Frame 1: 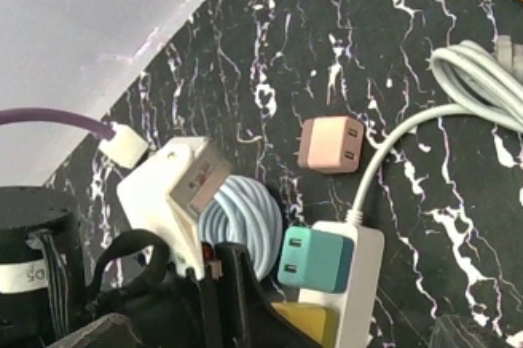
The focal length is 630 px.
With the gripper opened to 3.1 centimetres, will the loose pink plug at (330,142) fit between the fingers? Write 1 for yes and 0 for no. 0
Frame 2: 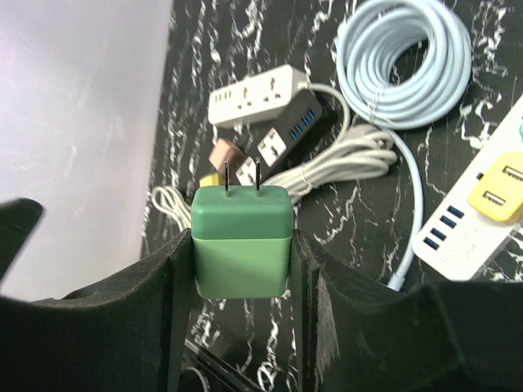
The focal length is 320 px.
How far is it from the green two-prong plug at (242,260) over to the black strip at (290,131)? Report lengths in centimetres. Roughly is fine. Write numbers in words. Twenty-six centimetres
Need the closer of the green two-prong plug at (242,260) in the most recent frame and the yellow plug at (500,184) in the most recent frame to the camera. The green two-prong plug
